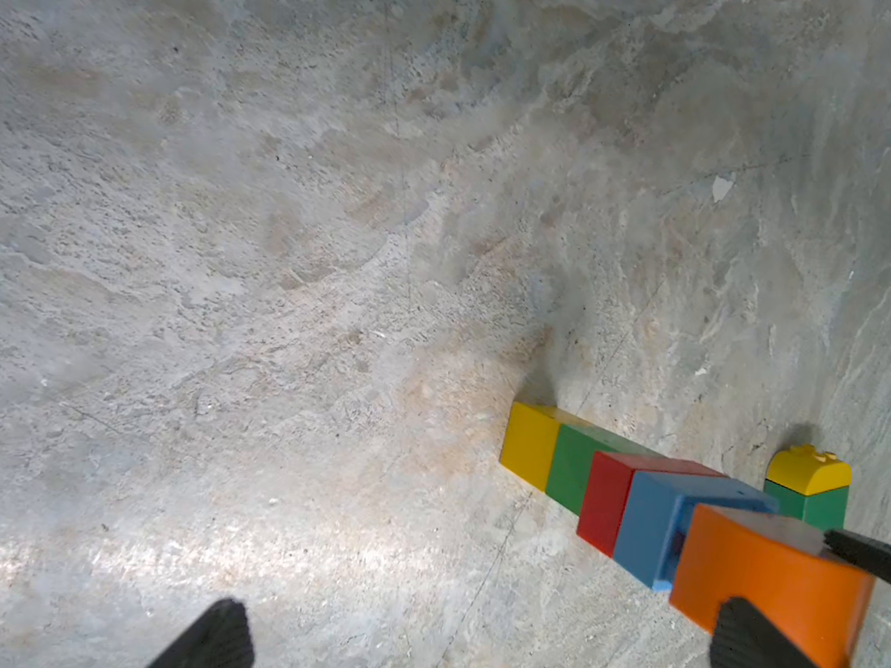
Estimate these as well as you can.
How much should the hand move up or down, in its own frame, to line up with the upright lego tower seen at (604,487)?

down by 2.4 in

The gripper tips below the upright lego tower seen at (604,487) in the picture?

yes

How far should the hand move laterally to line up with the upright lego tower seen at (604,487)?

right by 1.9 in

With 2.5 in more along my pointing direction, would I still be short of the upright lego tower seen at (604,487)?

yes

